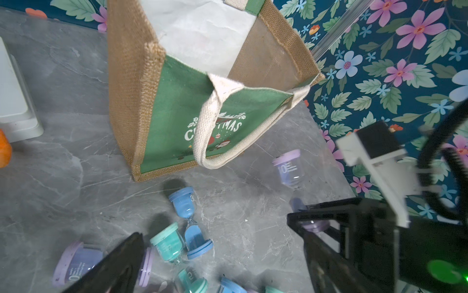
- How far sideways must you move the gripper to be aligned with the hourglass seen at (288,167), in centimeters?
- Right: 8.4 cm
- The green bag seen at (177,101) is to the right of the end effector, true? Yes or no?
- No
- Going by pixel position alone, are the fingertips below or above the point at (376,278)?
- Above
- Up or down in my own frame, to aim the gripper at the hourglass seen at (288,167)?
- Down
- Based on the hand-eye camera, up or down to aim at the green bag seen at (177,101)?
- Up
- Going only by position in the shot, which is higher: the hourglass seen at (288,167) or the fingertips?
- The hourglass seen at (288,167)
